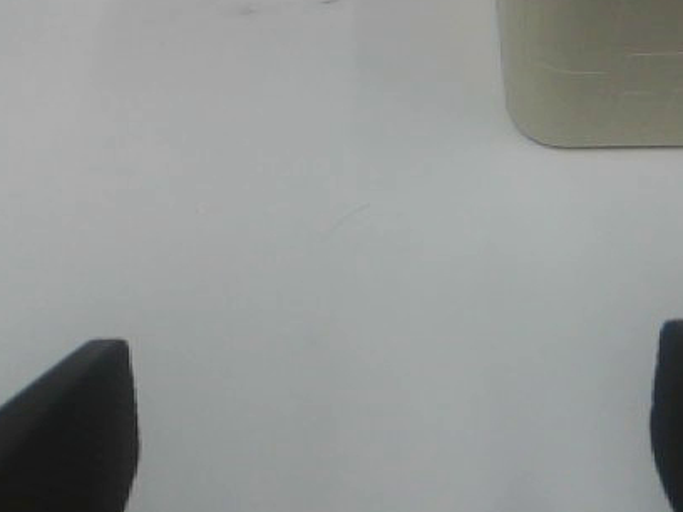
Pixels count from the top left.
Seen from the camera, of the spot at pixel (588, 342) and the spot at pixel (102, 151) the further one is the spot at pixel (102, 151).
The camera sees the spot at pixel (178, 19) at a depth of 0.530 m.
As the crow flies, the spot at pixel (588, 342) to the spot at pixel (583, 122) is 0.114 m.
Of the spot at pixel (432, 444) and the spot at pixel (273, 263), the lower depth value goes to the spot at pixel (432, 444).
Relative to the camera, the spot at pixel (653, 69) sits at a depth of 0.384 m.
